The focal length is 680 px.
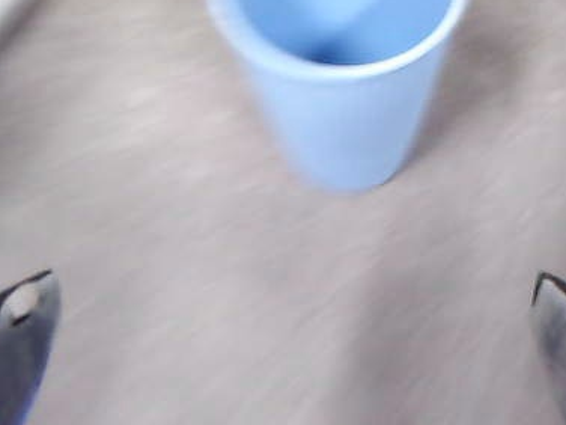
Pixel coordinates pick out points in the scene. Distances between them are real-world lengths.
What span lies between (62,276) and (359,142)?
0.473ft

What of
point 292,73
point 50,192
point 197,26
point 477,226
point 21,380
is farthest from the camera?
point 197,26

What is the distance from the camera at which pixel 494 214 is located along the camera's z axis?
28.9 centimetres

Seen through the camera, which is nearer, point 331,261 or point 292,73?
point 292,73

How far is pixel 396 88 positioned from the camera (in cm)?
21.3

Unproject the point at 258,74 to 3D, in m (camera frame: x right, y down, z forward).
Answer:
(-0.008, -0.043, 0.210)

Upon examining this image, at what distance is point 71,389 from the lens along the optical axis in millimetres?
103

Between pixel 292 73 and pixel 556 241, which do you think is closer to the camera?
pixel 292 73

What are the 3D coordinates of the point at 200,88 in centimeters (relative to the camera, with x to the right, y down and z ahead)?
(-4.1, -6.1, 33.2)

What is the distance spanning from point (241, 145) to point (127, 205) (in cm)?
5.9

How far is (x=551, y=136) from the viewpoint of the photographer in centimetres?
30.2

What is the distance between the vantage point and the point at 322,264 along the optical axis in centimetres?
28.9

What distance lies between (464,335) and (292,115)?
4.50 inches

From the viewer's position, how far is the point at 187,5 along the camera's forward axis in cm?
35.5

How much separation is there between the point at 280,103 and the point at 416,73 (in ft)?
0.148

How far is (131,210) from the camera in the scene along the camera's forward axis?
1.013ft

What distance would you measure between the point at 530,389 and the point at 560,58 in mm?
255

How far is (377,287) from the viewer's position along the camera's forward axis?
282 mm

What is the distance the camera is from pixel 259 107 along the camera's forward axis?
324 millimetres

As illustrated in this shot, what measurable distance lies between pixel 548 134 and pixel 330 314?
0.419 ft

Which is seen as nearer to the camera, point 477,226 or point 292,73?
point 292,73

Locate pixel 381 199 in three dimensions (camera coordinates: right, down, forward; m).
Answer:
(0.043, -0.006, 0.298)

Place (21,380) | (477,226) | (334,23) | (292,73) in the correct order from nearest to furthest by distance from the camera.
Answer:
(21,380)
(292,73)
(334,23)
(477,226)
